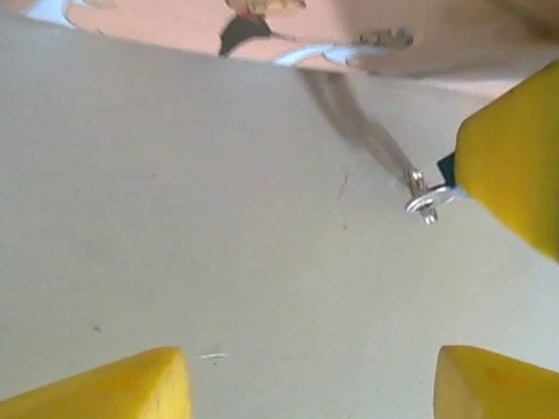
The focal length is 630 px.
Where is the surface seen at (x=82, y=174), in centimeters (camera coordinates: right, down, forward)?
(-3.7, -0.7, 12.0)

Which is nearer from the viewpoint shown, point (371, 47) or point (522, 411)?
point (522, 411)

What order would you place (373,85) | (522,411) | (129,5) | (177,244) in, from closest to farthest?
1. (522,411)
2. (129,5)
3. (177,244)
4. (373,85)

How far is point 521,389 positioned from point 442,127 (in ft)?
0.382

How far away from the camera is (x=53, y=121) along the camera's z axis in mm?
117

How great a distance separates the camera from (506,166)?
0.117 meters

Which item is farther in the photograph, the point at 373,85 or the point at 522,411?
the point at 373,85

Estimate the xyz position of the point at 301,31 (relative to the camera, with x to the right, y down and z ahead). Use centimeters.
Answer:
(0.4, -3.1, 10.9)

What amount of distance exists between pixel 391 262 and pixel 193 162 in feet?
0.207

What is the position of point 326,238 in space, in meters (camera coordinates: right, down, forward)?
(0.012, 0.007, 0.155)

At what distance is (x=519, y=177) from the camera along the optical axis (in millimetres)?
113

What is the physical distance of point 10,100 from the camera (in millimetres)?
112

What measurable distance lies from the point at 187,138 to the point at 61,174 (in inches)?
1.06

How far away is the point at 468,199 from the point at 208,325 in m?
0.092

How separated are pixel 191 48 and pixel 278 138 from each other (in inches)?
1.26

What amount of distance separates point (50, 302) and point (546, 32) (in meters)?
0.101

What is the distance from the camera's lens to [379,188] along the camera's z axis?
0.545 feet

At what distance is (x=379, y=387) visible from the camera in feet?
0.539

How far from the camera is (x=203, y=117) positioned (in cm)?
13.5

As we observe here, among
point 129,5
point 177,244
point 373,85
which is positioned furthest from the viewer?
point 373,85

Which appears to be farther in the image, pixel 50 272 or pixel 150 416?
pixel 50 272

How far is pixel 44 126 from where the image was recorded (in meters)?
0.116

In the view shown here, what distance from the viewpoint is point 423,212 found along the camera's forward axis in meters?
0.176
